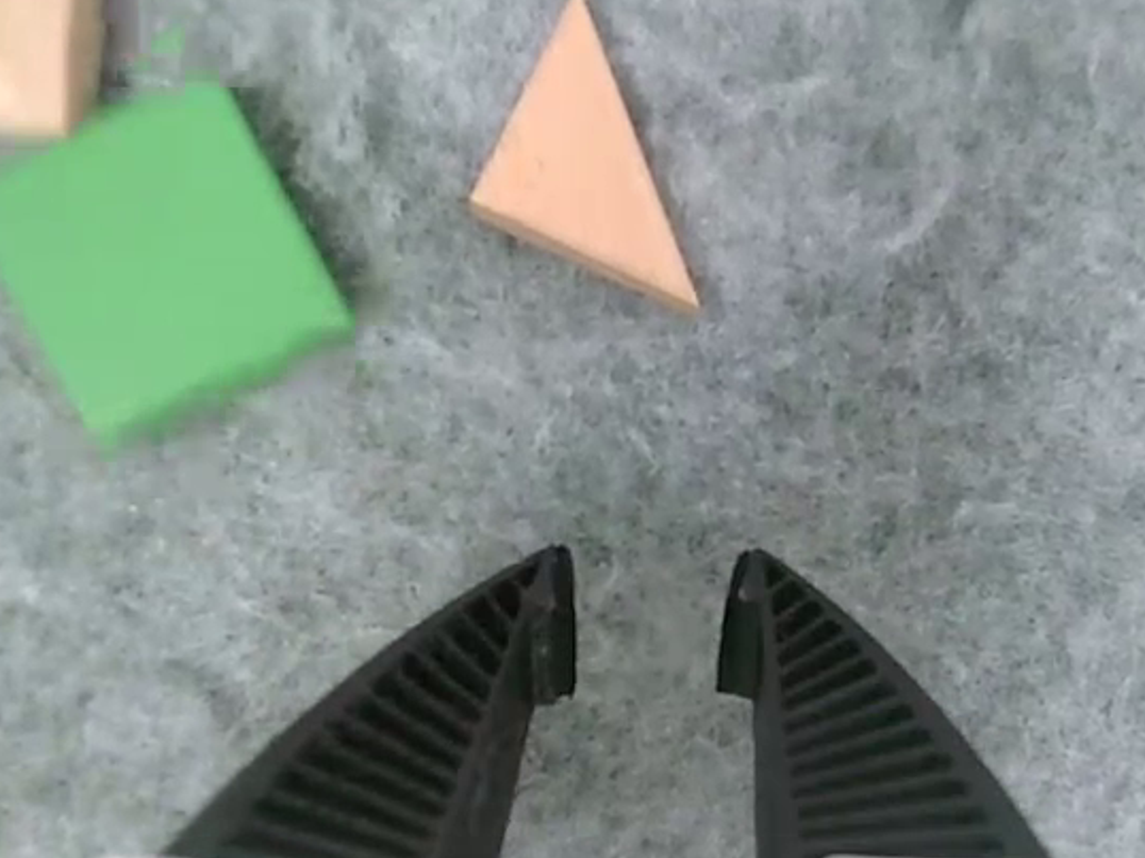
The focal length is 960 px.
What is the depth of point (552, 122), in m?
0.132
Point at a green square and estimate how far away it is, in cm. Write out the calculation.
Pixel: (147, 245)
Edges: (86, 128), (227, 395)
Size in pixels = sqrt((227 - 86)^2 + (395 - 128)^2) = 302 px
Physical size ≈ 3.6 cm
Depth = focal length * physical size / size in pixels = 960 * 3.6 / 302 = 11.4 cm
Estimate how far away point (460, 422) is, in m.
0.136
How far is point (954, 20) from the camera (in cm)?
15.1
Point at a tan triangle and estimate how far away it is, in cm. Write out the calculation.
Pixel: (565, 184)
Edges: (476, 210), (639, 149)
Size in pixels = sqrt((639 - 476)^2 + (210 - 149)^2) = 174 px
Physical size ≈ 2.4 cm
Depth = focal length * physical size / size in pixels = 960 * 2.4 / 174 = 13.2 cm
